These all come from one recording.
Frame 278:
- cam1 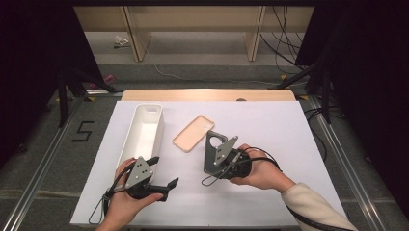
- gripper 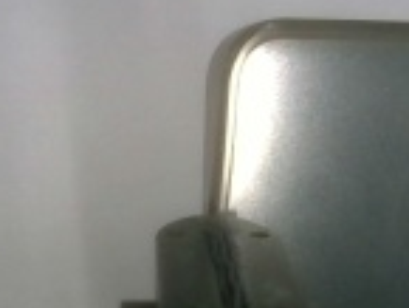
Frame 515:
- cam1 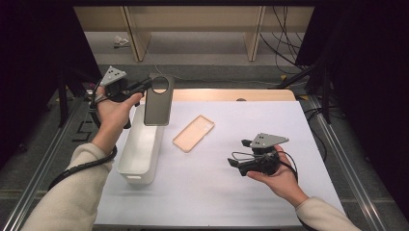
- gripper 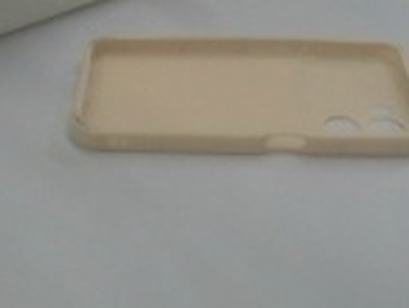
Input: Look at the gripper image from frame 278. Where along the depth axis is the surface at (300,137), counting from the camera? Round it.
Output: The camera is 12 cm from the surface at (300,137).
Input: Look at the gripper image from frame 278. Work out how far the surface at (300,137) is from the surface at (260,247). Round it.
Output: Approximately 3 cm.
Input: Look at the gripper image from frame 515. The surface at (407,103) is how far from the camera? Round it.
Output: I'd estimate 31 cm.
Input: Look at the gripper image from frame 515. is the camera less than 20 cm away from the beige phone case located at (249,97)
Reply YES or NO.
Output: NO.
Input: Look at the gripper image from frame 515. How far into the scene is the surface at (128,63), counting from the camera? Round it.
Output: The surface at (128,63) sits about 33 cm away.
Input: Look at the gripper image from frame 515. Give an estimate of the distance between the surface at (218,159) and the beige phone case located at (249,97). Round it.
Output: Close to 5 cm.
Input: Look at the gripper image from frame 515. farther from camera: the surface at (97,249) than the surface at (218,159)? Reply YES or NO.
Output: NO.
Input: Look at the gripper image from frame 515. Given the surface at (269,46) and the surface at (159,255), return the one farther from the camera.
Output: The surface at (269,46).
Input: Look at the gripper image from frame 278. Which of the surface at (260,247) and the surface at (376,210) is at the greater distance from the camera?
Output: The surface at (376,210) is the farther one.
